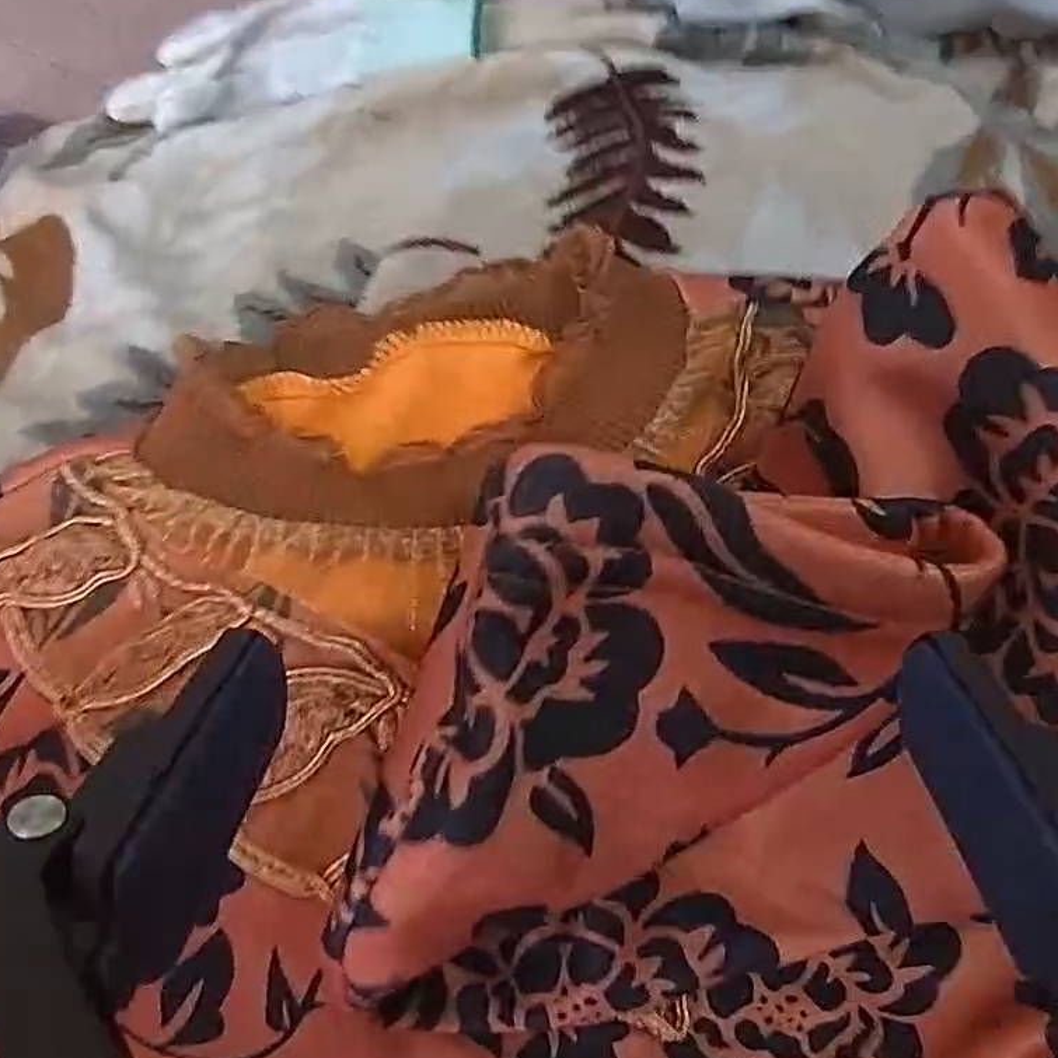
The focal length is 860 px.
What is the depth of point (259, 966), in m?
0.15
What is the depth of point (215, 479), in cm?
21.7
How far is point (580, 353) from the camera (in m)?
0.26
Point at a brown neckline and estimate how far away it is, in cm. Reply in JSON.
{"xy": [615, 324], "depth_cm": 26.5}
